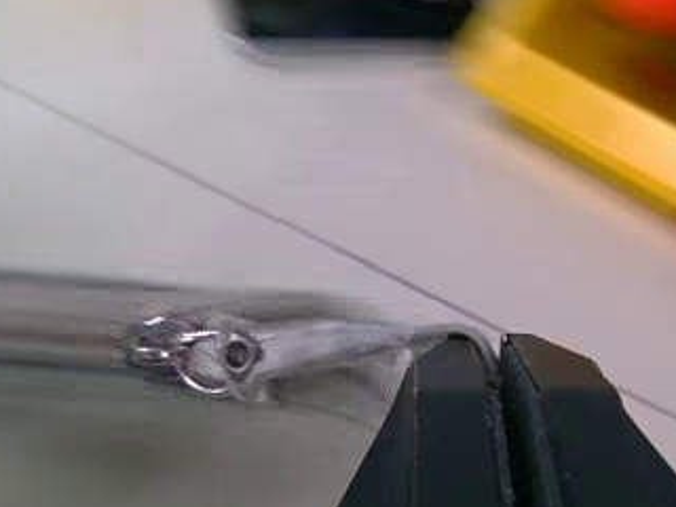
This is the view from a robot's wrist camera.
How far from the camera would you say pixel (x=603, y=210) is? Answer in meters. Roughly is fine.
approx. 0.35 m
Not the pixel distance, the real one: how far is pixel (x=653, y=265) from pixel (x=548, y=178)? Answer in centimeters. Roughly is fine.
approx. 6 cm
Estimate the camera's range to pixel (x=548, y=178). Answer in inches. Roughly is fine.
approx. 14 in
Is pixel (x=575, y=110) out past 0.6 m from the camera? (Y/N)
N
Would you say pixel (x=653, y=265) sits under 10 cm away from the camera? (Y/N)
N
